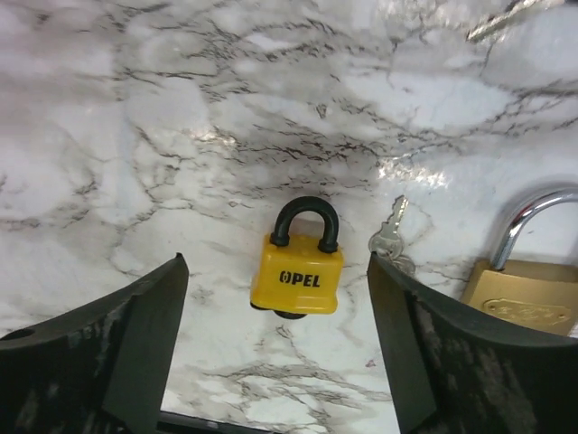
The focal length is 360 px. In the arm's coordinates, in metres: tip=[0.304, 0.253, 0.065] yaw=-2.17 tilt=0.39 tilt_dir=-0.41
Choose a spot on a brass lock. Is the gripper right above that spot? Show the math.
Brass lock: at (528, 294)
Going straight down, the gripper lands at: (285, 221)
Offset right in the image: about 0.136 m
Offset up in the image: about -0.044 m
Image right, in the arm's axes = (cos(yaw), sin(yaw)) = (cos(-2.17), sin(-2.17)) = (-0.564, -0.826)
Image up, in the arm's axes = (-sin(yaw), cos(yaw)) = (0.826, -0.564)
Move = offset right * image right + offset up * image up = 0.136 * (-0.564, -0.826) + (-0.044) * (0.826, -0.564) = (-0.113, -0.088) m
Target = tip + move = (0.304, 0.253) + (-0.113, -0.088) = (0.191, 0.165) m
Distance to move = sqrt((-0.113)^2 + (-0.088)^2) = 0.143 m
Lined up (within 0.02 m)? 0.143 >= 0.02, so no
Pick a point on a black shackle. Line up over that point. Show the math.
Black shackle: at (303, 203)
Going straight down, the gripper lands at: (285, 221)
Offset right in the image: about 0.010 m
Offset up in the image: about 0.008 m
Image right, in the arm's axes = (cos(yaw), sin(yaw)) = (cos(-2.17), sin(-2.17)) = (-0.564, -0.826)
Image up, in the arm's axes = (-sin(yaw), cos(yaw)) = (0.826, -0.564)
Move = offset right * image right + offset up * image up = 0.010 * (-0.564, -0.826) + 0.008 * (0.826, -0.564) = (0.001, -0.013) m
Target = tip + move = (0.304, 0.253) + (0.001, -0.013) = (0.305, 0.240) m
Distance to move = sqrt(0.001^2 + (-0.013)^2) = 0.013 m
Lined up already (within 0.02 m)? 0.013 < 0.02, so yes
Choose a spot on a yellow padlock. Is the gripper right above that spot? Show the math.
Yellow padlock: at (295, 282)
Going straight down, the gripper lands at: (285, 221)
Offset right in the image: about 0.006 m
Offset up in the image: about -0.030 m
Image right, in the arm's axes = (cos(yaw), sin(yaw)) = (cos(-2.17), sin(-2.17)) = (-0.564, -0.826)
Image up, in the arm's axes = (-sin(yaw), cos(yaw)) = (0.826, -0.564)
Move = offset right * image right + offset up * image up = 0.006 * (-0.564, -0.826) + (-0.030) * (0.826, -0.564) = (-0.028, 0.012) m
Target = tip + move = (0.304, 0.253) + (-0.028, 0.012) = (0.276, 0.265) m
Distance to move = sqrt((-0.028)^2 + 0.012^2) = 0.030 m
Lined up (within 0.02 m)? 0.030 >= 0.02, so no
